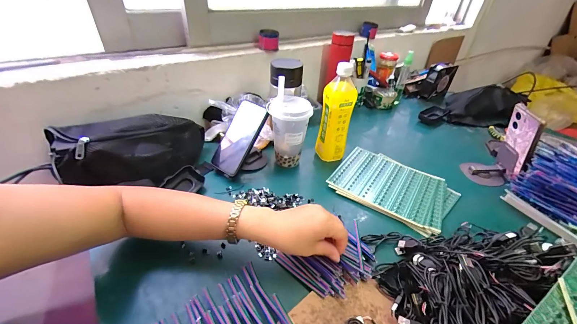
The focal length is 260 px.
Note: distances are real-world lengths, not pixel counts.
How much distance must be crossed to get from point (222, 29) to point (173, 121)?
1.231 feet

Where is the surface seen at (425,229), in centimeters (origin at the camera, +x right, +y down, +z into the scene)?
(24.5, 12.0, 46.0)

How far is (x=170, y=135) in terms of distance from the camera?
0.517 m

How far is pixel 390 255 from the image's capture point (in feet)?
1.406

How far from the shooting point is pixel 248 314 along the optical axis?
0.334 metres

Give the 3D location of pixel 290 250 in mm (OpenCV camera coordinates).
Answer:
(3, 120, 351)

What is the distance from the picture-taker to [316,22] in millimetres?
770

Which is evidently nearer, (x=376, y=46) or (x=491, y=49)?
(x=376, y=46)

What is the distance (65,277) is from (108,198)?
58.9cm

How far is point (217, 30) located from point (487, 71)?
1.539 meters

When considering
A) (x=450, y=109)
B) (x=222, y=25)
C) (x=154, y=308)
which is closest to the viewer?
(x=154, y=308)

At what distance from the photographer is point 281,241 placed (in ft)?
1.132

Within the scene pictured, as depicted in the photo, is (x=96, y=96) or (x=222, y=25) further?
(x=222, y=25)

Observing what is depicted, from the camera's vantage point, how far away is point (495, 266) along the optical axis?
32.5cm

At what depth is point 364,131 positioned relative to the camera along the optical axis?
85.8cm

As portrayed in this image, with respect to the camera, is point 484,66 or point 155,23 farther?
point 484,66

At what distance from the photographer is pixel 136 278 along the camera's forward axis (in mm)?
376

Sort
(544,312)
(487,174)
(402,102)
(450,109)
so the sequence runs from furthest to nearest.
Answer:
(402,102) > (450,109) > (487,174) > (544,312)

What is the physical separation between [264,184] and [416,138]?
1.726 ft

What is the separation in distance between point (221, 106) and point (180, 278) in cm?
39.4

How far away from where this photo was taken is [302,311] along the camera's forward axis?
34.4 centimetres

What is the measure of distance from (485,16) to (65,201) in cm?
168.3

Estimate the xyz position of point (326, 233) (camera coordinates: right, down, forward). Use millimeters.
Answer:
(51, 95, 346)
